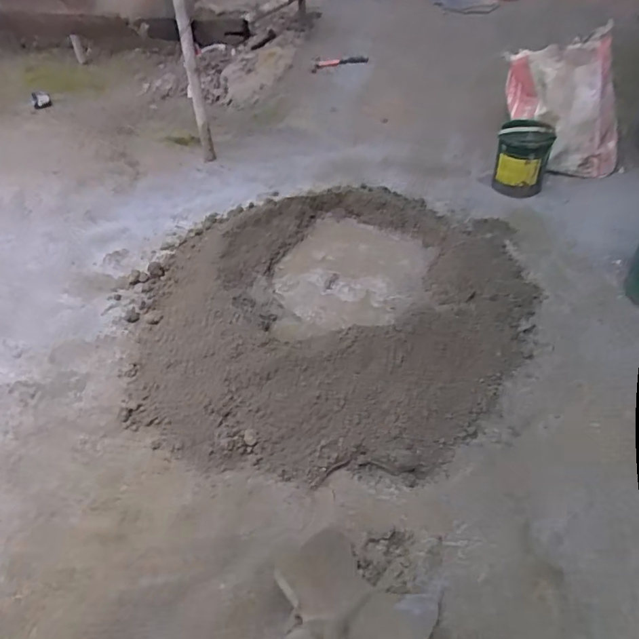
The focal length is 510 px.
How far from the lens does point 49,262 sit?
1.582 metres

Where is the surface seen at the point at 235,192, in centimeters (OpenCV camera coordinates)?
(-28.4, -43.0, 174.6)

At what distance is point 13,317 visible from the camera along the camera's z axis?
142.9cm

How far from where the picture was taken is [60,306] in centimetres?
143.2

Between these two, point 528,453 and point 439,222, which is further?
point 439,222

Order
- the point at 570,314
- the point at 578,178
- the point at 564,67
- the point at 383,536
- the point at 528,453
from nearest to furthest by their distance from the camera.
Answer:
the point at 383,536 < the point at 528,453 < the point at 570,314 < the point at 564,67 < the point at 578,178

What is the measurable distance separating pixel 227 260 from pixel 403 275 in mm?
458

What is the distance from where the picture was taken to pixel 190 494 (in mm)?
966

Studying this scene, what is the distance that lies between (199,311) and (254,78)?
5.022ft

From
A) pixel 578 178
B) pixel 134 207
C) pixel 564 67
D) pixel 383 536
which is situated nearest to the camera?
pixel 383 536

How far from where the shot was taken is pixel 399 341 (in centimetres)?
105.6

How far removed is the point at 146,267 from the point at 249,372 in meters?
0.629

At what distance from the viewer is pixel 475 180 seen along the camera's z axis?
162.1cm

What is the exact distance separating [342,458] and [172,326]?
55.8cm

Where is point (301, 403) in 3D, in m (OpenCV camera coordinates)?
(-0.036, 0.170, 1.035)

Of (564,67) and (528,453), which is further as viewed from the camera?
(564,67)

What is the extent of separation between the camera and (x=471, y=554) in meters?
0.860

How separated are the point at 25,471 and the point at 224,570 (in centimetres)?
48.1

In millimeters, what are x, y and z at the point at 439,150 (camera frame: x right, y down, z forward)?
(417, -583, 1779)

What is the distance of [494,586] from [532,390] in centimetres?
41.9

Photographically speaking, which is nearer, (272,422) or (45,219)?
(272,422)

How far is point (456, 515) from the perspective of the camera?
913 mm

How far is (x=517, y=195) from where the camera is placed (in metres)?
1.552
